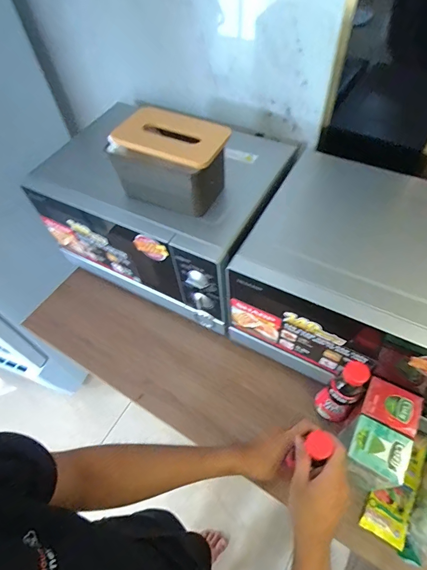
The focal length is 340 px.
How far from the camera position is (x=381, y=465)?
0.493m

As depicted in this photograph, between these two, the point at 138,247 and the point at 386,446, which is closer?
the point at 386,446

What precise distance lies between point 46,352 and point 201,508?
2.561 feet

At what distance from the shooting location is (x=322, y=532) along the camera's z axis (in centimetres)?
41.8

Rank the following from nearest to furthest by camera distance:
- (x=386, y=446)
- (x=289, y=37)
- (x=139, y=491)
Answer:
(x=139, y=491) < (x=386, y=446) < (x=289, y=37)

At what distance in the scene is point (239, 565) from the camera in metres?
1.100

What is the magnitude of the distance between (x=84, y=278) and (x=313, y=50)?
0.672 m

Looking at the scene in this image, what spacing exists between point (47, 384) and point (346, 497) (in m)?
1.147

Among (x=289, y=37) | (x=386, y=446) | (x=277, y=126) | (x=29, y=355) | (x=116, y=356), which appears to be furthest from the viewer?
(x=29, y=355)

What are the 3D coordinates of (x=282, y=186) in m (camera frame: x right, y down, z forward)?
(0.125, -0.178, 0.620)

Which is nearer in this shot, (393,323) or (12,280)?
(393,323)

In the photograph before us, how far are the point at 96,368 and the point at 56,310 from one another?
194mm

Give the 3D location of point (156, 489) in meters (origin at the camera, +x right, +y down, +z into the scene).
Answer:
(-0.078, 0.278, 0.463)

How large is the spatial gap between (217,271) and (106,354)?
0.391 meters

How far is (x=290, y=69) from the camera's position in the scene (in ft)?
2.011

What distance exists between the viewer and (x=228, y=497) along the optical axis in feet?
4.043

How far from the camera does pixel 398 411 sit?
0.527 meters

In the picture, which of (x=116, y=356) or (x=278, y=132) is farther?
(x=116, y=356)

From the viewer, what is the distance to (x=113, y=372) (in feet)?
2.560

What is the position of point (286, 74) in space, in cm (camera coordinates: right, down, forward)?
(13.4, -38.4, 62.4)

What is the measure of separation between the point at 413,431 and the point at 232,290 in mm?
349

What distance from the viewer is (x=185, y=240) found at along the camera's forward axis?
1.860ft

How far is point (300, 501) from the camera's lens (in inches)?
17.33
